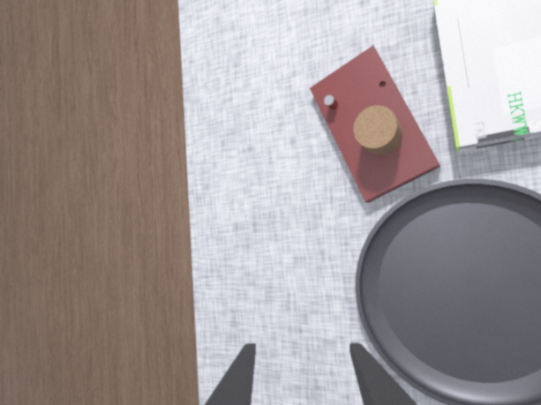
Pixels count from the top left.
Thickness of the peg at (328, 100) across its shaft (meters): 0.008
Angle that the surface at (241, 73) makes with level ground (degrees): 0
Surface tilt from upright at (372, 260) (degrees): 62
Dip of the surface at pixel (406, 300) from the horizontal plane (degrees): 0
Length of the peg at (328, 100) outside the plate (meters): 0.013
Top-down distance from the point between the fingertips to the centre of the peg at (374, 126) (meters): 0.130
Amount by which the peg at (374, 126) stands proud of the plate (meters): 0.031
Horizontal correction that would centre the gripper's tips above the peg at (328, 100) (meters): 0.164
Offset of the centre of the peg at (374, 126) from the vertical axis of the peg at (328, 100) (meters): 0.052
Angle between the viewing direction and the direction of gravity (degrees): 27
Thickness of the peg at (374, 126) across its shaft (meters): 0.032
